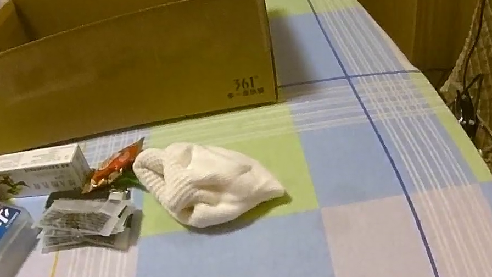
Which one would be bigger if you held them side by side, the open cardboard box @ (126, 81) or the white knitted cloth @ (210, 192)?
The open cardboard box
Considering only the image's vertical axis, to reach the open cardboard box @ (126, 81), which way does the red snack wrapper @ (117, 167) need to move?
Up
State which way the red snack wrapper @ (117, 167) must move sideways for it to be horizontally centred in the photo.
Right
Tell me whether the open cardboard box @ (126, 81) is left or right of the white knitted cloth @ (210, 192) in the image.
Left
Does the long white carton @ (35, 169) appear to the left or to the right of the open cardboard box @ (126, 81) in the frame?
Left
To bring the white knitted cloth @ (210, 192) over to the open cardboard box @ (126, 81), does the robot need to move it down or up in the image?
Up
